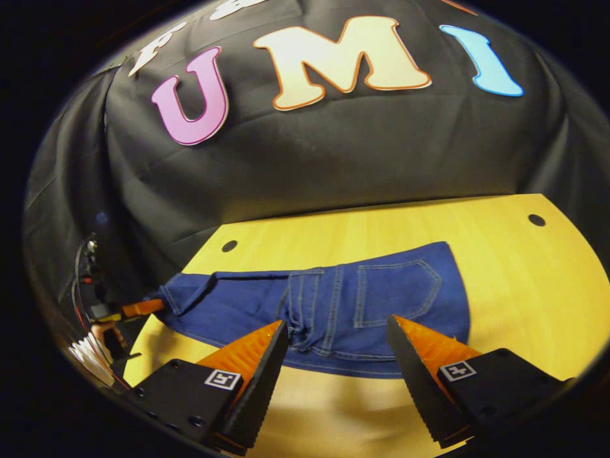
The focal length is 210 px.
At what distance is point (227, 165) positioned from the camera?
516 mm

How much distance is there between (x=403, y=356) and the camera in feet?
0.315

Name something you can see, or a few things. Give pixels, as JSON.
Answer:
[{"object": "table", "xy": [536, 220]}]

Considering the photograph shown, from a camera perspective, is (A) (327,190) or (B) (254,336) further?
(A) (327,190)

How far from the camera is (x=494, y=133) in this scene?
297 millimetres

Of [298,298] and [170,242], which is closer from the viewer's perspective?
[298,298]

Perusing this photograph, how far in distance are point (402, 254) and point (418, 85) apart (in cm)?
43.0

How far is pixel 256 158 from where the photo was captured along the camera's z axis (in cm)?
49.4

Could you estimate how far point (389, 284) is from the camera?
1.121 ft

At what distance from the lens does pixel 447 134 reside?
349 mm

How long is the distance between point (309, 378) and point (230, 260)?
419 mm

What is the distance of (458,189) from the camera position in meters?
0.430

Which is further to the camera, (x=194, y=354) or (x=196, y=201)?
(x=196, y=201)

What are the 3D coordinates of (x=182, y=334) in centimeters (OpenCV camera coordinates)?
(-30.9, 27.7, 37.5)

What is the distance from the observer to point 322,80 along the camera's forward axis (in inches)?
13.50

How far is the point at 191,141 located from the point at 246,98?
0.214 meters

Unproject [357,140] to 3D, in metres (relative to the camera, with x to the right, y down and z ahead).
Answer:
(0.111, -0.226, 0.420)

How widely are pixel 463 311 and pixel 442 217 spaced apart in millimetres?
308
